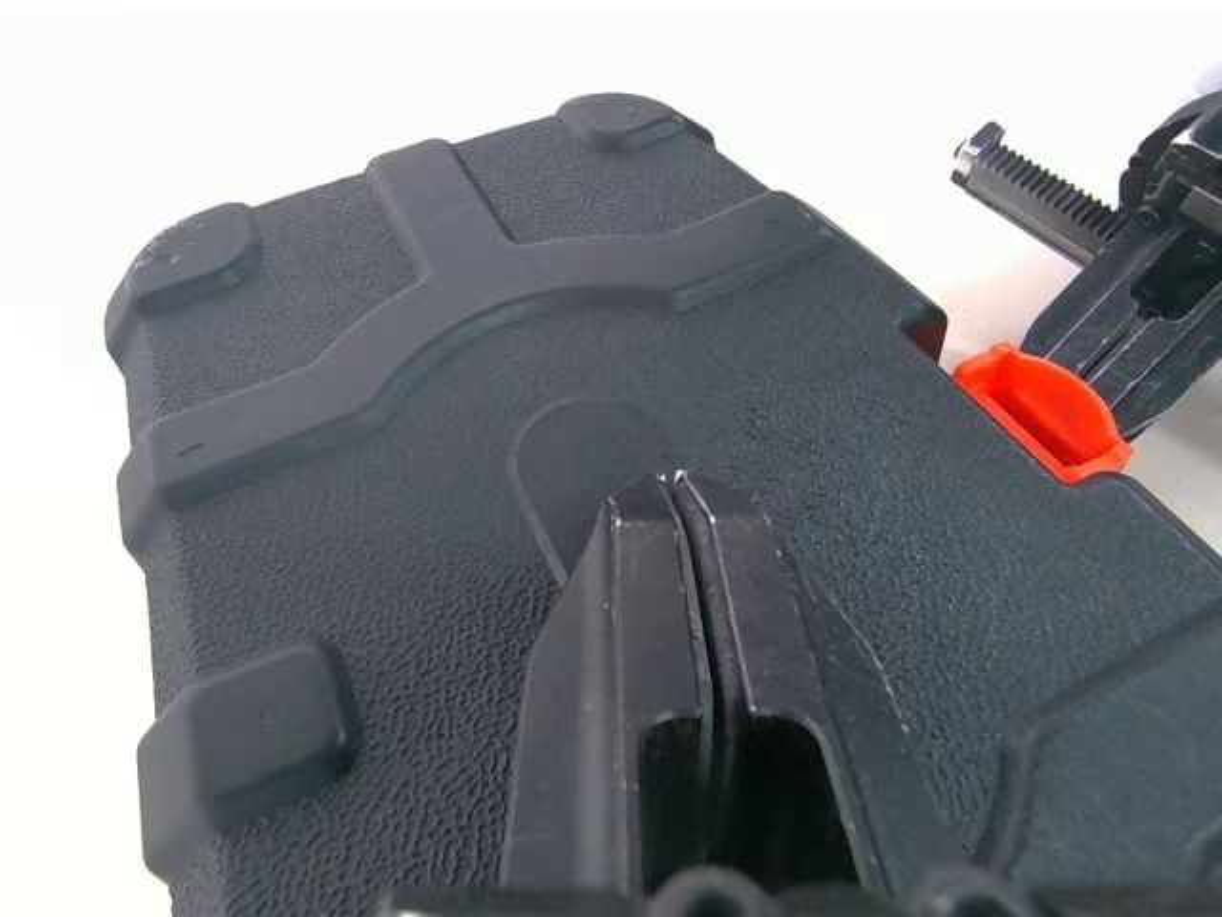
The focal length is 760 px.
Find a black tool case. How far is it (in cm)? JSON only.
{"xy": [455, 392], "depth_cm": 12.9}
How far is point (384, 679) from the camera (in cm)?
10.2
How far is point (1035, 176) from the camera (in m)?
0.175
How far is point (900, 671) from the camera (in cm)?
9.8
